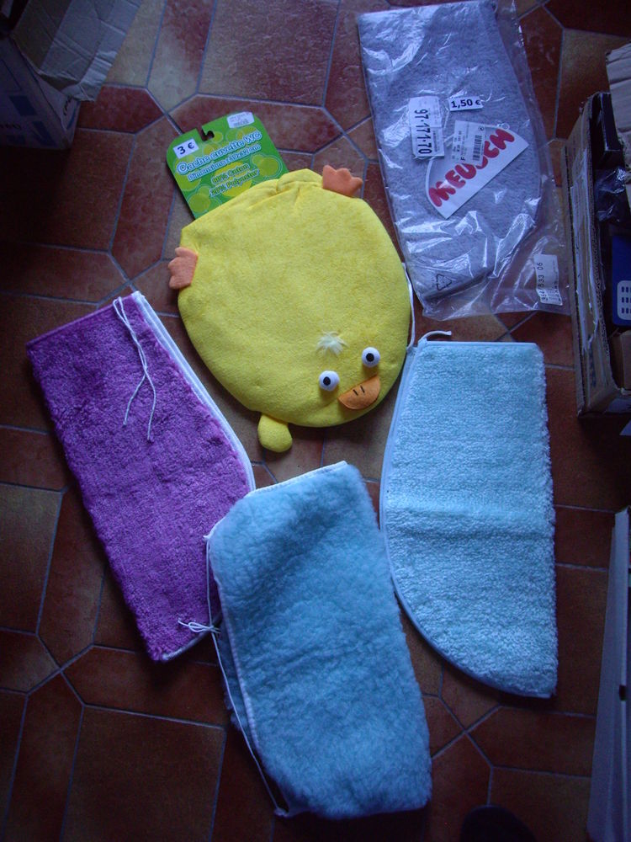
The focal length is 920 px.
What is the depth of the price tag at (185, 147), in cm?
154.2
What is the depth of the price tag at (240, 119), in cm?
155.4
